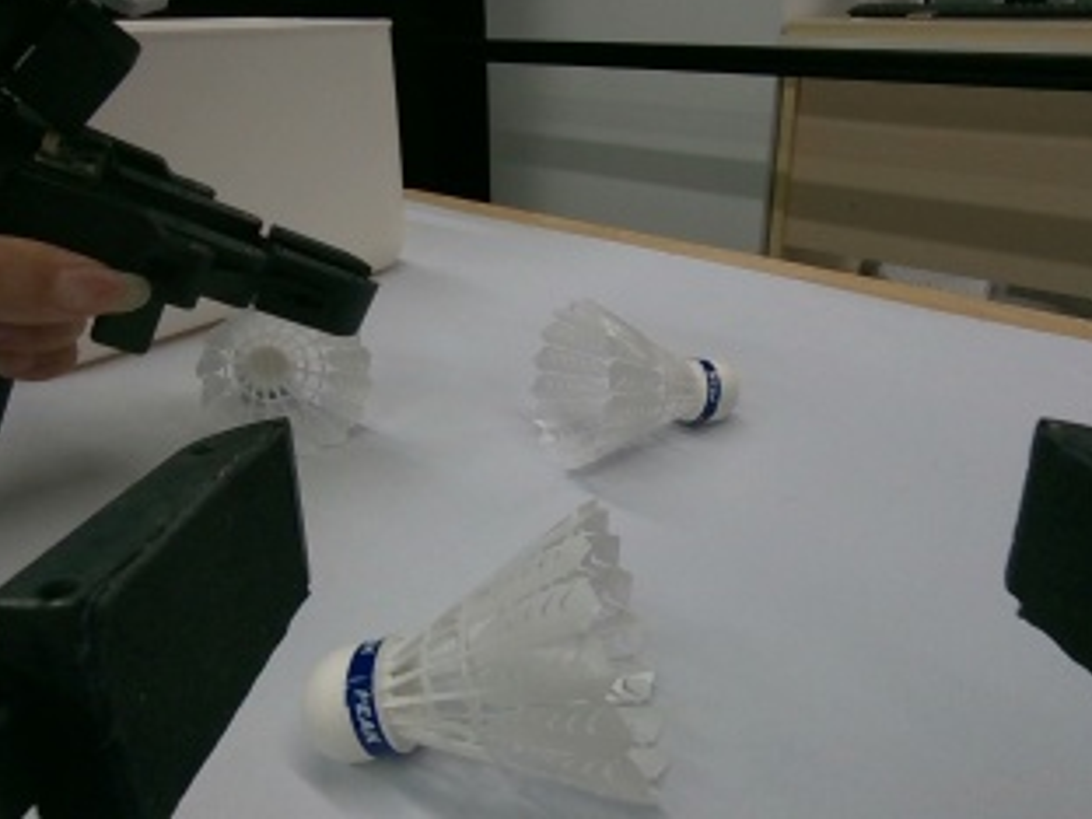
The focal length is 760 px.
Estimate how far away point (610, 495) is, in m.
0.270
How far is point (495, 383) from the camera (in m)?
0.350
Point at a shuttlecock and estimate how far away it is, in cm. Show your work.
Pixel: (617, 390)
Edges: (607, 314), (648, 437)
Size in pixels = √((648 - 607)² + (437 - 314)²) = 130 px
Real size ≈ 4.8 cm
Depth = focal length · real size / size in pixels = 760 · 4.8 / 130 = 28.1 cm
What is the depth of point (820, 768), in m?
0.172
